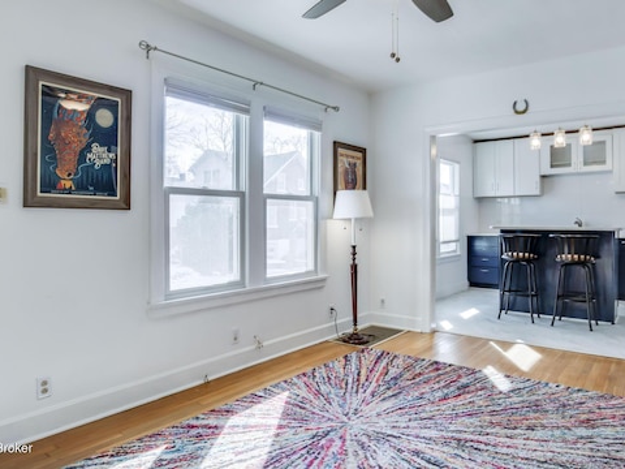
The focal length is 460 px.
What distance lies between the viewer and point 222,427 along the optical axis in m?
2.50

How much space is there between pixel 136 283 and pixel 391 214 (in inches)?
113

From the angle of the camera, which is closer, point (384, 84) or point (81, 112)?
point (81, 112)

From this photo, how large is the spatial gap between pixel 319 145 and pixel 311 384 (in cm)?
222

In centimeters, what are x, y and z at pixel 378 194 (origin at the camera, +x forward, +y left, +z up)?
(501, -73, 44)

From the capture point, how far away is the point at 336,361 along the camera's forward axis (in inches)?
144

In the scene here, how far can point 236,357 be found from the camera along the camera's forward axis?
348cm

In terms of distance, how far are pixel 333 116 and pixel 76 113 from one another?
2509 mm

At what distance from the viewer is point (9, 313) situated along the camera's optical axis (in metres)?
2.35

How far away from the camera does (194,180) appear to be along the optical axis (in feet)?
10.6

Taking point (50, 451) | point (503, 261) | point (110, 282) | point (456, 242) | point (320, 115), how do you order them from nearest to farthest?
point (50, 451) < point (110, 282) < point (320, 115) < point (503, 261) < point (456, 242)

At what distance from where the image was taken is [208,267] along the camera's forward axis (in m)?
3.34

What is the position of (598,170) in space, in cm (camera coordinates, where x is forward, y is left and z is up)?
(658, -421, 95)

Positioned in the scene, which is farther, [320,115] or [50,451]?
[320,115]

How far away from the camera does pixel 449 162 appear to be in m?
6.97

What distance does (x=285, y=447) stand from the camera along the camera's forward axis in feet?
7.44

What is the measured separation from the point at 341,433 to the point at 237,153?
7.04 feet

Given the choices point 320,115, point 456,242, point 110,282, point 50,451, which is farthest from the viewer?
point 456,242

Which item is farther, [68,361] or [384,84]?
[384,84]

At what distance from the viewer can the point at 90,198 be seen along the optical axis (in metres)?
2.63

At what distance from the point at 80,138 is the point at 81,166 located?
0.50 ft

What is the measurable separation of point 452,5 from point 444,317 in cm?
354

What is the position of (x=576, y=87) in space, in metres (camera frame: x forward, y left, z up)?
(3.81, -2.24, 1.25)
